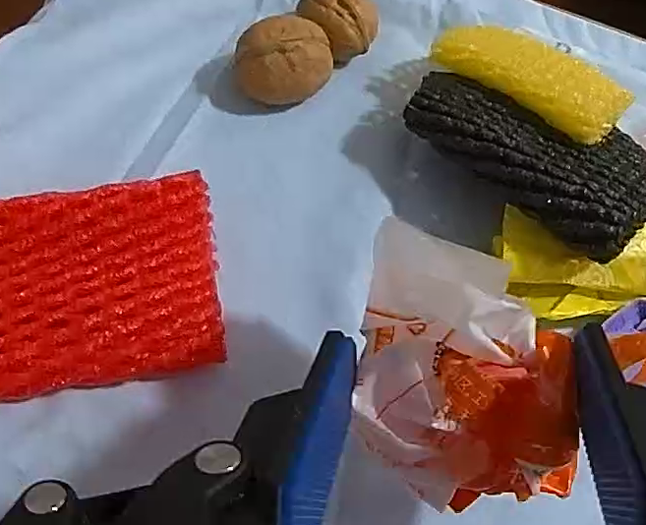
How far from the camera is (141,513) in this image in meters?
0.081

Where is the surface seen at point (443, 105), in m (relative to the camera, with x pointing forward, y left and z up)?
(0.211, -0.043, 0.057)

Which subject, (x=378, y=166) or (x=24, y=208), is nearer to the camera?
(x=24, y=208)

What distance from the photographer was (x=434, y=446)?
0.117 metres

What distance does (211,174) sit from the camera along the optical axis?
0.710 ft

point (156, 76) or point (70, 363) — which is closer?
point (70, 363)

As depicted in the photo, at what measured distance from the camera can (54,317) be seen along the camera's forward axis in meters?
0.161

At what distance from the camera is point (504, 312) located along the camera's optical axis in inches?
4.80

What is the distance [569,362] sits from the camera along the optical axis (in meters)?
0.114

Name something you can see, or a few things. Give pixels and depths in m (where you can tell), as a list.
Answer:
- red foam net [80,286]
- crumpled orange-and-white plastic wrapper [461,405]: 0.115 m

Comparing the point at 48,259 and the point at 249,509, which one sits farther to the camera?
the point at 48,259

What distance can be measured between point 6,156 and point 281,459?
0.168 meters

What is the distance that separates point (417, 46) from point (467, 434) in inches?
8.00

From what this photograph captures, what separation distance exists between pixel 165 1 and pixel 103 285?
0.145 meters

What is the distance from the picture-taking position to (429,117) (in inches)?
8.24

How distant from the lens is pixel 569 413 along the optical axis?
109mm

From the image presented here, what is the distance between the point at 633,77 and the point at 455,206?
0.460 feet

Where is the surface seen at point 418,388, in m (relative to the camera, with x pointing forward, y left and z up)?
(0.119, -0.018, -0.026)
